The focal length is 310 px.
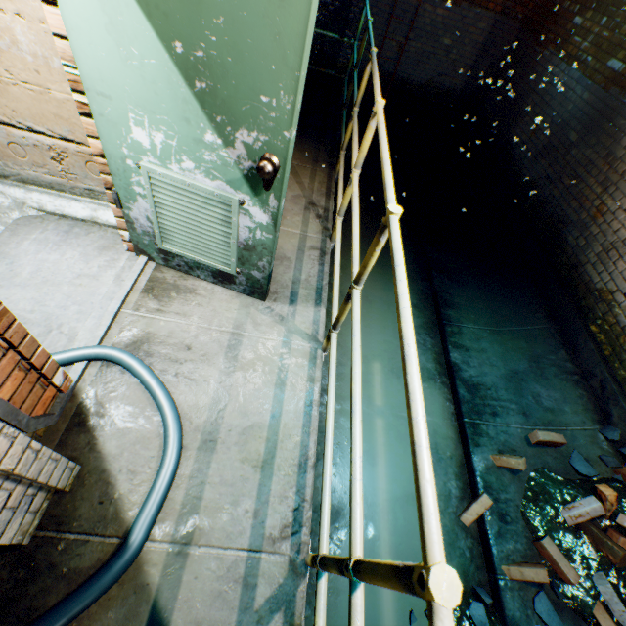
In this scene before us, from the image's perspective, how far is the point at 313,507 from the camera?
260 centimetres

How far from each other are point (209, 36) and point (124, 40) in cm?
41

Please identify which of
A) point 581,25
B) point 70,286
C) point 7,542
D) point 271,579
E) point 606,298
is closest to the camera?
point 7,542

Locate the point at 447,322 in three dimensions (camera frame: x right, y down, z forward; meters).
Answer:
(1.73, 0.12, 4.02)

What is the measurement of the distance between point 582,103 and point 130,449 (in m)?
6.54

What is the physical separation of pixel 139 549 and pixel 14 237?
7.69 feet

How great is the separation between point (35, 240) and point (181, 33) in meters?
1.97

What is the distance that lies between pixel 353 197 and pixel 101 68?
1.57 meters

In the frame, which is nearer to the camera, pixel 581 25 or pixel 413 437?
pixel 413 437

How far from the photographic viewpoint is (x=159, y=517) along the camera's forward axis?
156cm

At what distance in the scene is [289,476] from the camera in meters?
1.80

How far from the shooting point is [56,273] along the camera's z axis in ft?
7.29

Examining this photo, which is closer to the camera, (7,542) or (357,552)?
(357,552)

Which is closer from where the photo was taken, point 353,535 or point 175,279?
point 353,535

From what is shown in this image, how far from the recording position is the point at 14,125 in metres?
2.07

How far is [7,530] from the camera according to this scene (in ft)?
4.11

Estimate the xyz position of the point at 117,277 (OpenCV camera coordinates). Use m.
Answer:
(-1.44, -0.26, 2.31)

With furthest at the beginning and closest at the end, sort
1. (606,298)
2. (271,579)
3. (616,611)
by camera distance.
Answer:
(606,298) → (616,611) → (271,579)

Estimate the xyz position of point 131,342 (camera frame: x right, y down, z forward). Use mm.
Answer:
(-1190, 196, 2053)

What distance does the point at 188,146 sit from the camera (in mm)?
1644

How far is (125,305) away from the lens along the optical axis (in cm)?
220

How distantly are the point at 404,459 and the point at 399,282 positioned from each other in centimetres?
247

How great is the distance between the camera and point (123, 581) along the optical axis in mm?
1405
